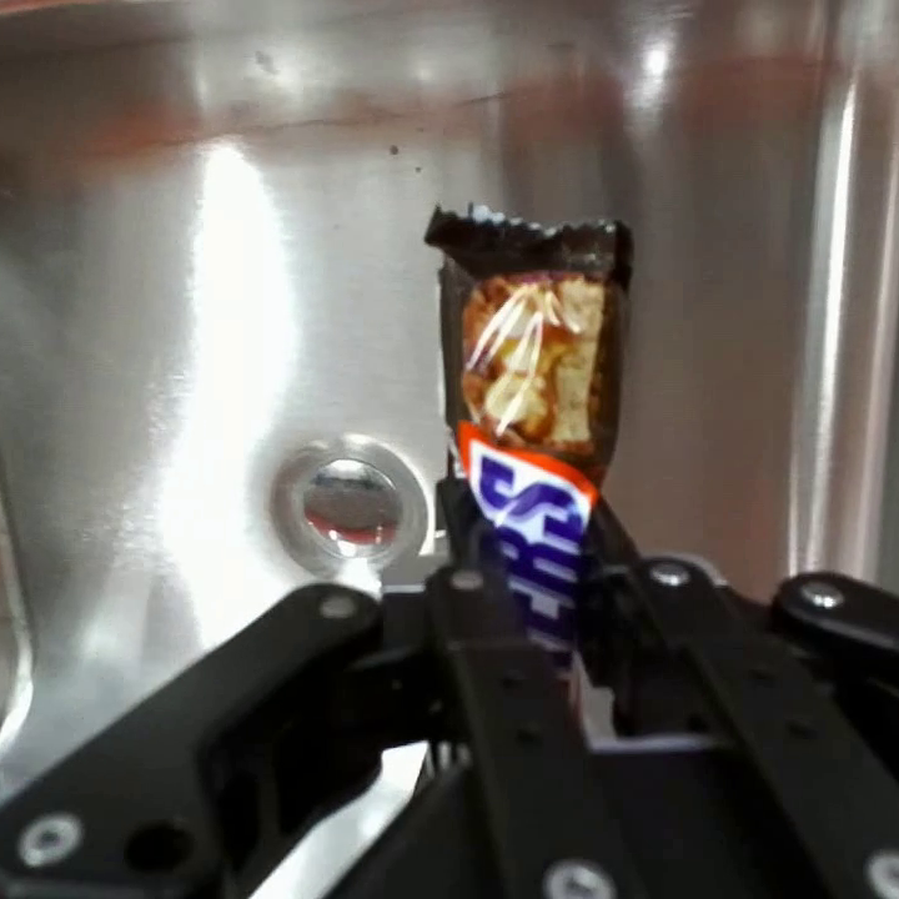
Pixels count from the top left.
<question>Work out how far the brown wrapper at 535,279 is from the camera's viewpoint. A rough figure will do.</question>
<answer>About 15 cm.</answer>
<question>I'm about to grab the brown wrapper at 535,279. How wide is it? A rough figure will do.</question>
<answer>The brown wrapper at 535,279: about 3 cm.</answer>
